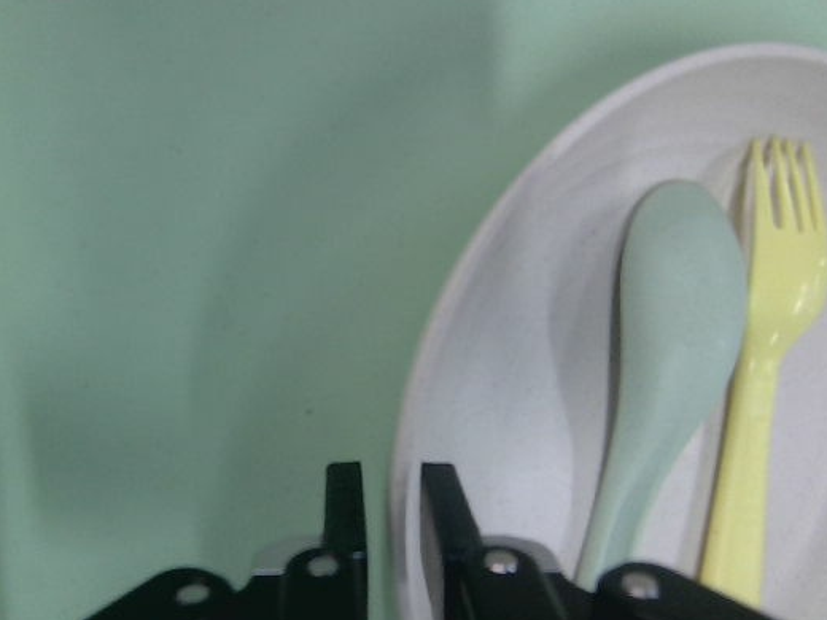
* **the plate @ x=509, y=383 offset left or right of the gripper:** 0.027 m to the right.
* **the fork L/R of the gripper:** Right.
* **gripper advance to level with the plate:** 0.018 m.
* **TCP to the fork along tool axis:** 0.039 m.
* **Tool tip up/down in camera frame to the plate:** Up.
